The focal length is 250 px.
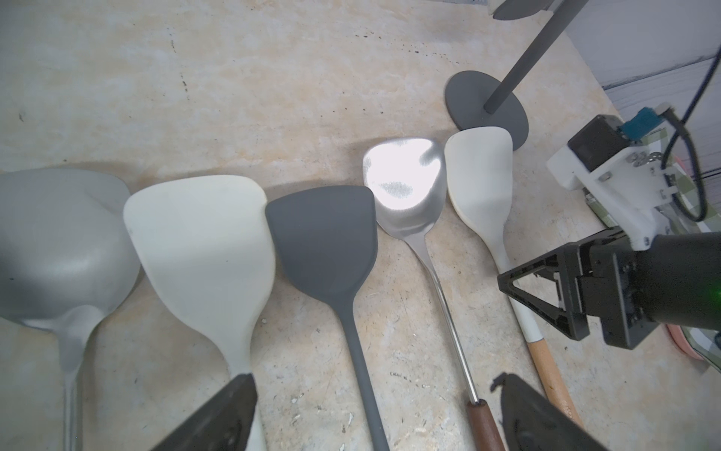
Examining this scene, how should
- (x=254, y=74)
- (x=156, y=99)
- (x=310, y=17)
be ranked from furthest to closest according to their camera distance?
(x=310, y=17) > (x=254, y=74) > (x=156, y=99)

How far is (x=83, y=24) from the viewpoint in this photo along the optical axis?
0.248 meters

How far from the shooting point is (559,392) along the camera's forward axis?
247 millimetres

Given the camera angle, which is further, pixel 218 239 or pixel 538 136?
pixel 538 136

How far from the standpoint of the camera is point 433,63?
37.8 centimetres

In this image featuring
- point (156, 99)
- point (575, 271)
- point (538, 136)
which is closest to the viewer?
point (575, 271)

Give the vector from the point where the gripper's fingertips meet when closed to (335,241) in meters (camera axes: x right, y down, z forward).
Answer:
(-0.029, -0.048, 0.121)

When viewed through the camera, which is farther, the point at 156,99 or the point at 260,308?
the point at 156,99

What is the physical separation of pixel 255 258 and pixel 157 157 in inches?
5.40

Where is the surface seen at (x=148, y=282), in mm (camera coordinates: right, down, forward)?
(-171, 31, 194)

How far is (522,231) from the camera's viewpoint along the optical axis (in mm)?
318

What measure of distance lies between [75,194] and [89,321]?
82 mm

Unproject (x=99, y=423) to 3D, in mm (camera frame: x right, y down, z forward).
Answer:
(-177, 112, 164)

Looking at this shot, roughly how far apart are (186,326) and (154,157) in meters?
0.146

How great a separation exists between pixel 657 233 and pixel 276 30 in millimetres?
417

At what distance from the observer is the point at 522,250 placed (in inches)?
12.17

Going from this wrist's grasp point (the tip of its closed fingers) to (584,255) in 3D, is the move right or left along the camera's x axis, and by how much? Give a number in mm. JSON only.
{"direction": "right", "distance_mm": 149}

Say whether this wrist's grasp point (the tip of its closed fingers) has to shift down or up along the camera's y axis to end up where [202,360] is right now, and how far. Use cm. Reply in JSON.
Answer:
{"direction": "down", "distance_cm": 3.4}

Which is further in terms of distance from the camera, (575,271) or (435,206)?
(435,206)

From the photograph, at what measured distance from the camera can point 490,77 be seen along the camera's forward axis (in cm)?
39.5

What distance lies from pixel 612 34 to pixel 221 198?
727mm

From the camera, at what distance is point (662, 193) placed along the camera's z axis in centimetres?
16.6

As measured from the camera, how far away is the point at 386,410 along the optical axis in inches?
8.37

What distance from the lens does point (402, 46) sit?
14.61 inches

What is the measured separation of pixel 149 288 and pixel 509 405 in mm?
242

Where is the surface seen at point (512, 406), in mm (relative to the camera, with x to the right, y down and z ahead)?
(47, 52, 83)

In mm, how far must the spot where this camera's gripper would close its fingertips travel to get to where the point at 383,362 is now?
139
